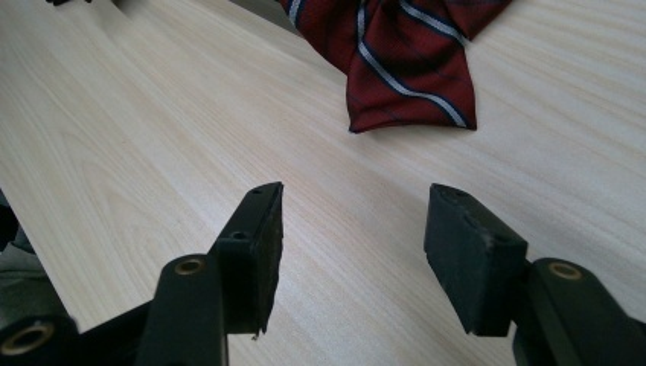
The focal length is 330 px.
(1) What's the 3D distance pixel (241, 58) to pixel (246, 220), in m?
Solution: Straight line: 0.169 m.
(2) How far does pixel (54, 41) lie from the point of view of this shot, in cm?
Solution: Roughly 30.0 cm from the viewpoint.
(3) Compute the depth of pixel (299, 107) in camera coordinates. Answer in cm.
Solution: The camera is 19.2 cm from pixel (299, 107).
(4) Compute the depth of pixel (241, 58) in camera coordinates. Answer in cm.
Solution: Pixel (241, 58) sits about 21.7 cm away.
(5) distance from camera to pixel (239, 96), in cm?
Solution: 20.9 cm or so.
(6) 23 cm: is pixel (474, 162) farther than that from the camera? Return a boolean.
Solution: False
